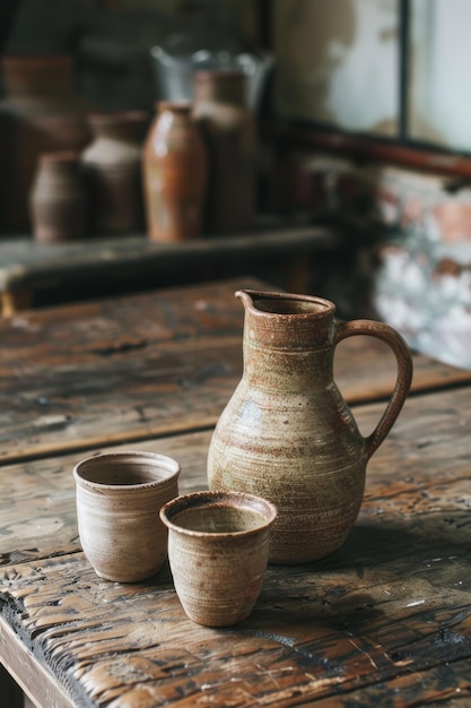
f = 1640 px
Operator: What is the longest measurement of the ceramic pitcher seen at <298, 423>?
Robot: 0.21 meters
Operator: Estimate the physical length of the pitcher handle seen at <401, 372> from the picture.
Robot: 0.10 meters
Operator: check: width of the small clay pot seen at <218, 553> < 0.2 meters?
Robot: Yes
Operator: Is the pitcher handle seen at <401, 372>'s width bigger than 0.037 meters?
Robot: Yes
Operator: Before the grasp: does the ceramic pitcher seen at <298, 423> fit within a 0.25 meters grip aperture?
Robot: Yes
Operator: What's the camera's distance to the small clay pot seen at <218, 553>?
Robot: 1.19 meters
Operator: What's the distance to the ceramic pitcher seen at <298, 423> from the camera position?
Robot: 1.30 meters
Operator: Please tell me the depth of the pitcher handle seen at <401, 372> as seen from the camera.
Robot: 1.37 meters
